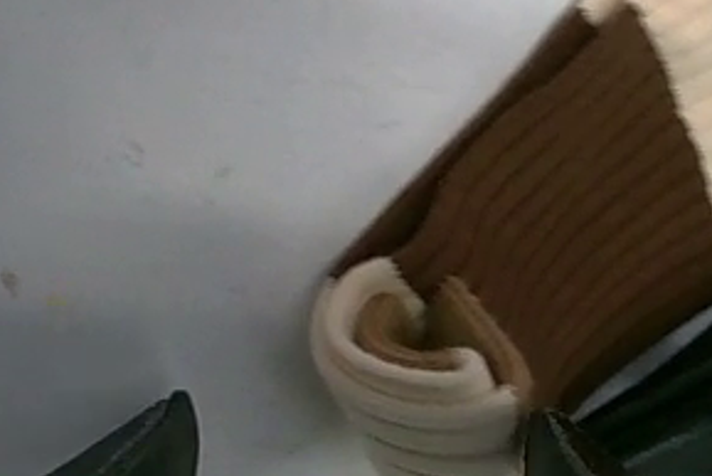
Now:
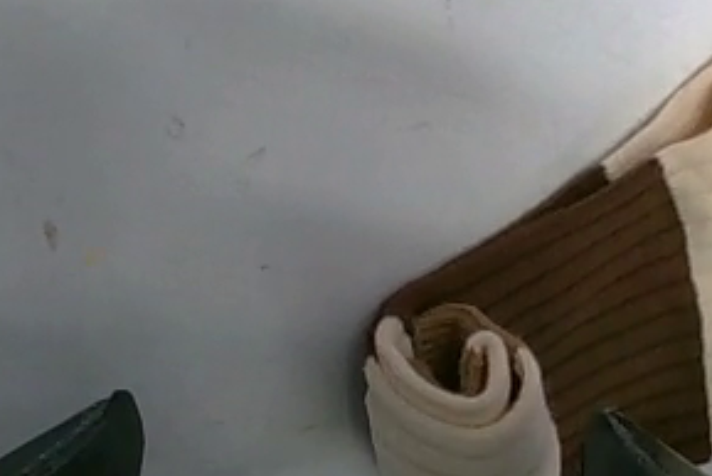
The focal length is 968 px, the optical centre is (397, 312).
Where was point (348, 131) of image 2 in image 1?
[314, 136]
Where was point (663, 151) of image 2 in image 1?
moved
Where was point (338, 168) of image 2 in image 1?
[306, 176]
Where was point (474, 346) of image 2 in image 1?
moved
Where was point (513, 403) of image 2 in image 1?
moved
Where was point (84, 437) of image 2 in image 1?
on the gripper
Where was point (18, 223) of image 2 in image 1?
out of view
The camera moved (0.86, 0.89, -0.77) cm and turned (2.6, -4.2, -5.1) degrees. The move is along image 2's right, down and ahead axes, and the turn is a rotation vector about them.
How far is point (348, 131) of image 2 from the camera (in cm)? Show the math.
Same point in image 1: (314, 136)
Lens distortion: small
Corrected for the turn = (314, 136) rotated by (-2.6, 4.2, 5.1) degrees = (399, 178)
Disparity in x = 399 - 348 = 51 px
Pixels from centre = 399 - 397 = 2 px
Depth = (focal length × move right - pixels from centre × move ahead) / disparity = (968 × 0.86 - 2 × (-0.77)) / 51 = (832.48 - (-1.54)) / 51 = 834.02 / 51 = 16.4 cm
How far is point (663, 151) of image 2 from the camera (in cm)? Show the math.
Same point in image 1: it moved, so can't triangulate
Depth by eye ≈ 19.5 cm
